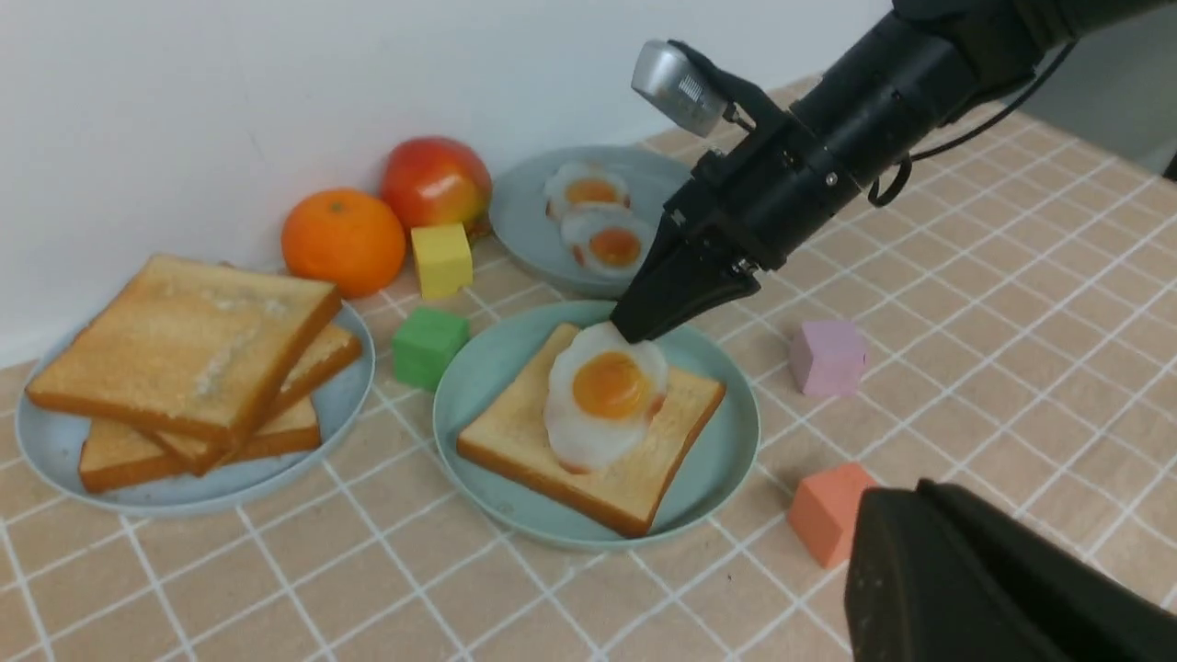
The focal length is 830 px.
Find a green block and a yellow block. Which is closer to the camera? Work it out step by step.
Green block: at (430, 336), depth ≈ 50.1 cm
Yellow block: at (443, 258), depth ≈ 56.1 cm
Comparison: 50.1 < 56.1
Answer: green block
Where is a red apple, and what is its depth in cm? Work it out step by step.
Location: (435, 189)
Opposite edges: (384, 176), (490, 194)
Apparent size = √((490 − 384)² + (194 − 176)²) = 108 px
Actual size ≈ 7.6 cm
Depth = focal length × actual size / apparent size = 830 × 7.6 / 108 = 58.4 cm
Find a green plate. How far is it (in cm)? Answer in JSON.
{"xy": [500, 350], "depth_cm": 53.1}
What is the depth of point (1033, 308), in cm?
63.4
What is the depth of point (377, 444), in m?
0.484
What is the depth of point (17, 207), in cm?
46.6
